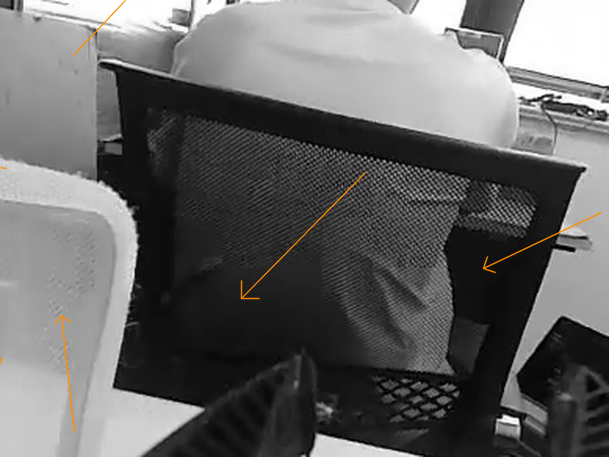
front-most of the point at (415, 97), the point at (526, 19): The point at (415, 97)
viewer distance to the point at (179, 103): 745mm
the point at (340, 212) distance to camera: 759mm
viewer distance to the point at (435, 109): 799mm
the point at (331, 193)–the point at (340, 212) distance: 23mm
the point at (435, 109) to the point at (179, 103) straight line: 282mm
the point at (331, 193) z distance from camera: 755mm
